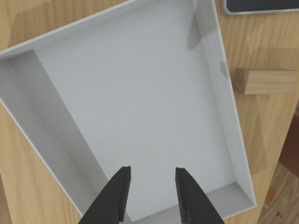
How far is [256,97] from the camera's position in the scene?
238 millimetres

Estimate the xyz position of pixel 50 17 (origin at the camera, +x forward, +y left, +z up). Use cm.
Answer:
(18.1, 9.3, 8.9)

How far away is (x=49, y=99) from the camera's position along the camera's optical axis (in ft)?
0.67

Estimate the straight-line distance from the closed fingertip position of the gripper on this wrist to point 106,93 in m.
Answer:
0.11

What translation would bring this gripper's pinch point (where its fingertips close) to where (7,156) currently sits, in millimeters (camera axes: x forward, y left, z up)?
(91, 167, -10)

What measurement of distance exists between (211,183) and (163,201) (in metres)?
0.07

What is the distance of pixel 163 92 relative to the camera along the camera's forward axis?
217mm

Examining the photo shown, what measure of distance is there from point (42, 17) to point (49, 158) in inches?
5.32

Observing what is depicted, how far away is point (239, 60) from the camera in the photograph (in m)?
0.22

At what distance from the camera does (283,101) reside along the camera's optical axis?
0.24 m

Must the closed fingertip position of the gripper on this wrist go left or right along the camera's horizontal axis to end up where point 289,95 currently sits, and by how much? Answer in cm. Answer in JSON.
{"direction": "right", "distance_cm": 17.5}

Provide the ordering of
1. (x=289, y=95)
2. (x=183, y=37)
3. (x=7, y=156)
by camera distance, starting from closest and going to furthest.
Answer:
(x=183, y=37) < (x=7, y=156) < (x=289, y=95)

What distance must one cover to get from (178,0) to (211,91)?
102 mm

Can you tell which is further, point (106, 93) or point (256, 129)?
point (256, 129)

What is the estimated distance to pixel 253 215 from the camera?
1.018 ft

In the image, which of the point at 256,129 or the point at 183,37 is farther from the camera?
the point at 256,129

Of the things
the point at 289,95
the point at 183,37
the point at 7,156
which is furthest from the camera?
the point at 289,95

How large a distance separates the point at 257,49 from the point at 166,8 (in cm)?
11.3

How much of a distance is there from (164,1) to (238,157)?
192 mm

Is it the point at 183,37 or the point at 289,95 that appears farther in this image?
the point at 289,95

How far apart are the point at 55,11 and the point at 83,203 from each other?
0.20m

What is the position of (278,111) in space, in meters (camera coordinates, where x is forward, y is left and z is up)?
(0.249, -0.167, 0.001)

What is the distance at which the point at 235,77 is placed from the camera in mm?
221

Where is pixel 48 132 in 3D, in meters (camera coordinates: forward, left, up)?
(0.208, 0.109, -0.022)

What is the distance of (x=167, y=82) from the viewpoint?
8.42 inches

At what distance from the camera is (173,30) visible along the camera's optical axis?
19.6cm
